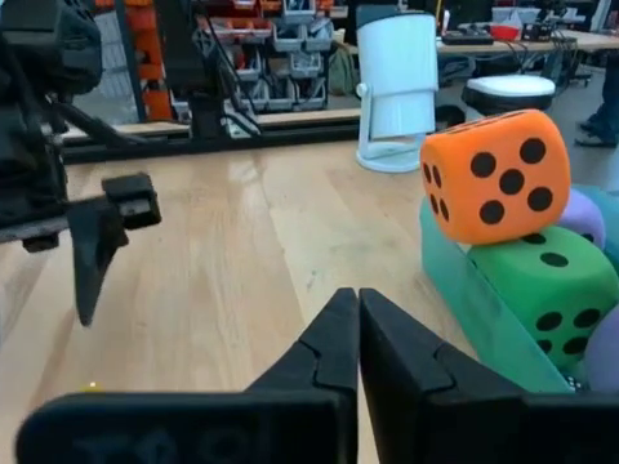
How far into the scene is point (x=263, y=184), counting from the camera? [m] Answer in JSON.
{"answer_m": 0.563}

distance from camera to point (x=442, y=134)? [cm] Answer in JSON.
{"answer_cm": 29.0}

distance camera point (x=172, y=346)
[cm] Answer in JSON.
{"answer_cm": 32.3}

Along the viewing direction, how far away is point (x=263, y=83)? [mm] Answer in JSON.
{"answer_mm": 2034}

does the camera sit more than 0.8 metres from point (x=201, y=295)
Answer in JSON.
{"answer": false}

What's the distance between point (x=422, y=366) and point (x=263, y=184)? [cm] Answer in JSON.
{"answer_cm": 51.2}

